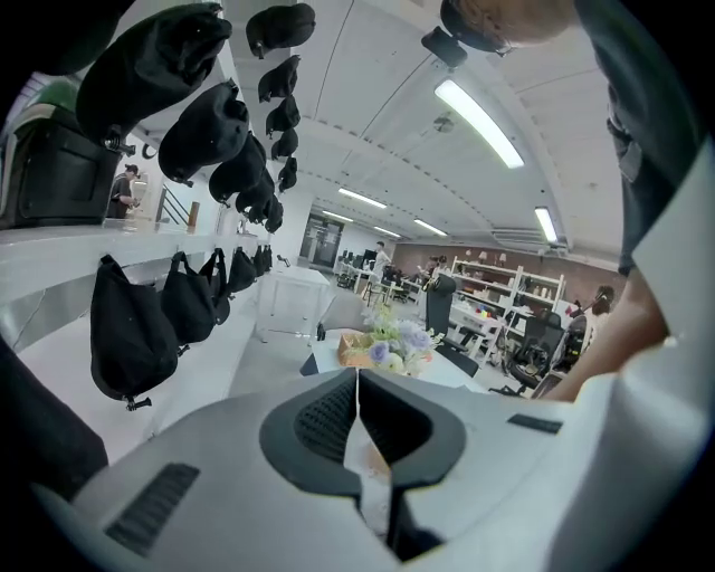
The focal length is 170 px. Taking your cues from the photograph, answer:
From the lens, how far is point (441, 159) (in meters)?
2.077

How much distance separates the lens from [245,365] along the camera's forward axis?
4.080 ft

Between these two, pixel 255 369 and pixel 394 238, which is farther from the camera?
pixel 394 238

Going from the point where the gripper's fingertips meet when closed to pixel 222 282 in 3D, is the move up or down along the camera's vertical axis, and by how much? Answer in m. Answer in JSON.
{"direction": "up", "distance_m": 0.067}

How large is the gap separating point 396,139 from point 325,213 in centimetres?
298.4

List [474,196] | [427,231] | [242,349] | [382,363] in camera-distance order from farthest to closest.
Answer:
[427,231] → [474,196] → [242,349] → [382,363]

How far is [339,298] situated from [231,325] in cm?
114.5

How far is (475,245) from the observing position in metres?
4.092

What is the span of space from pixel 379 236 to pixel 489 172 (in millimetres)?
3415

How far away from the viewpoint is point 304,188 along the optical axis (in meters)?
4.124

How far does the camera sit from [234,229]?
5.174 feet

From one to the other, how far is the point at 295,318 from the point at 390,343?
2.319 metres

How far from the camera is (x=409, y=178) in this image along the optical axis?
2.644 m

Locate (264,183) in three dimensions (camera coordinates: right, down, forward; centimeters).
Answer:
(-40.5, -45.1, 62.4)

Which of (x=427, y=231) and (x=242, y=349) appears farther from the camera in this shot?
(x=427, y=231)

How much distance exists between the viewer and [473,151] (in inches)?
64.44

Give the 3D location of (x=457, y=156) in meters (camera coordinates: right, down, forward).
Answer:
(1.476, -1.884, 1.888)

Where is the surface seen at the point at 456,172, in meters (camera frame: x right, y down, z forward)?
(1.674, -1.898, 2.269)

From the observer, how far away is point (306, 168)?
3.512 meters

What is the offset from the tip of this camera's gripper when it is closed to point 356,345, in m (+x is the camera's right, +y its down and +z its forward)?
(-0.005, 0.221, 0.635)

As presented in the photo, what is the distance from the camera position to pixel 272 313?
90.22 inches

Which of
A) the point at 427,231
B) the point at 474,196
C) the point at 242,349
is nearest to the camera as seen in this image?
the point at 242,349

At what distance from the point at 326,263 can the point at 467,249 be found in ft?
13.268

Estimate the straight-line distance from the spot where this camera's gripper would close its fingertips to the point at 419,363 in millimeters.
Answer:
281

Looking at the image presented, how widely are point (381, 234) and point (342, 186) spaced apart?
180.4cm

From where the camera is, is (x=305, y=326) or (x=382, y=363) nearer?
(x=382, y=363)

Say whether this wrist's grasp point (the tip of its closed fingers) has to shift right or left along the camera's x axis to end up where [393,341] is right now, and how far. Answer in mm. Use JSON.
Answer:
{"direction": "right", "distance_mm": 74}
